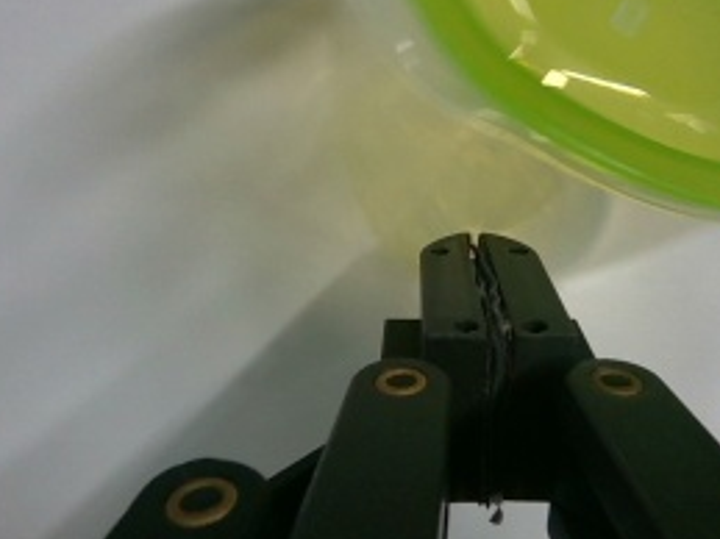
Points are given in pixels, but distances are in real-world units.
distance from point (x=51, y=448) to point (x=109, y=29): 91 millimeters
point (x=70, y=520)/point (x=109, y=29) farther from lens: Point (x=109, y=29)
further back: point (x=51, y=448) or point (x=660, y=268): Point (x=660, y=268)
